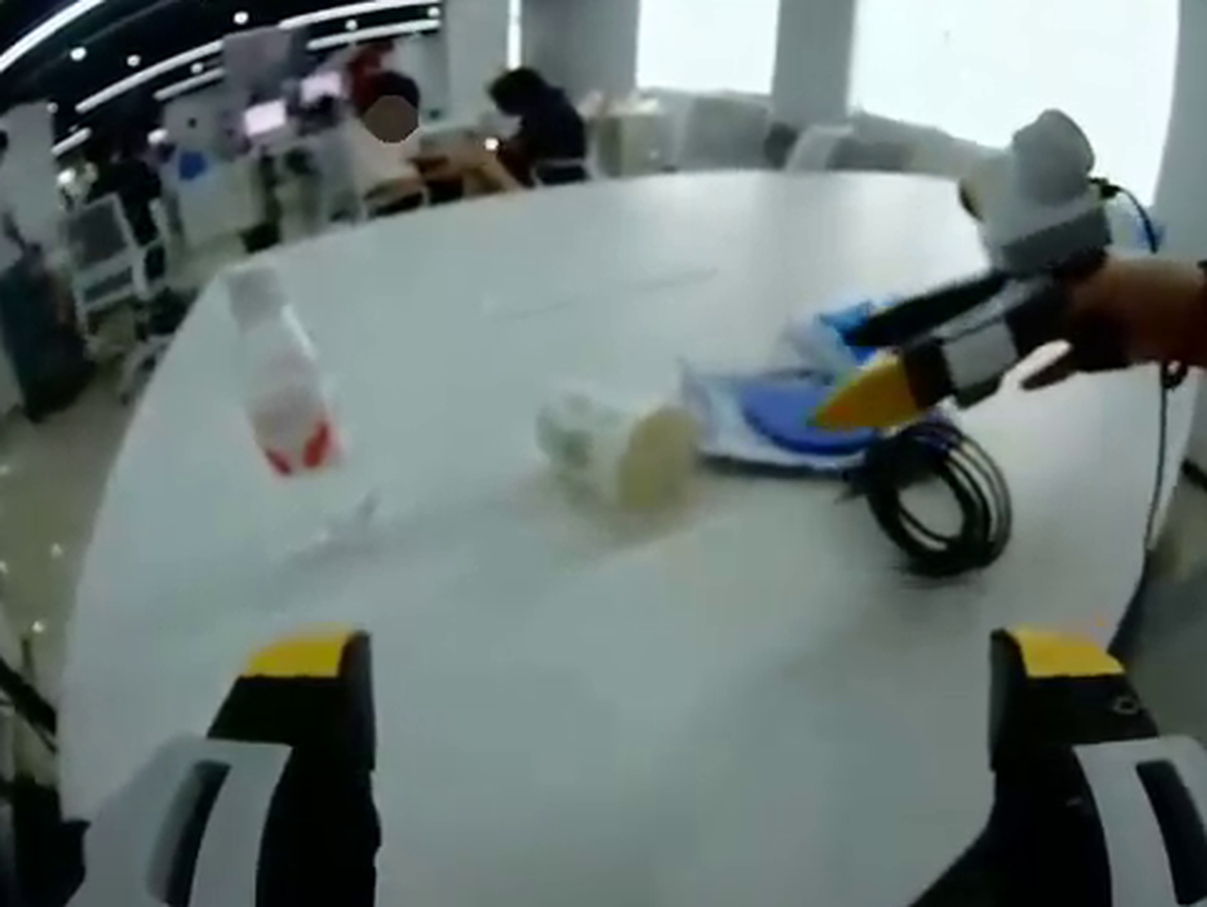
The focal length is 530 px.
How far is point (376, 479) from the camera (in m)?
0.32
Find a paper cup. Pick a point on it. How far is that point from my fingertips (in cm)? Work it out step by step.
Where the fingertips would meet: at (666, 618), depth ≈ 12.4 cm
Paper cup: at (624, 452), depth ≈ 28.8 cm
Ahead = object depth − fingertip depth = 28.8 − 12.4 = 16.4 cm
Right of the fingertips ≈ -2.6 cm
Down from the fingertips ≈ -3.0 cm
Total distance = √(ahead² + right² + down²) = √(16.4² + (-2.6)² + (-3.0)²) = 16.9 cm
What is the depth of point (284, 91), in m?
1.98
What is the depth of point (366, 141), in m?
1.78
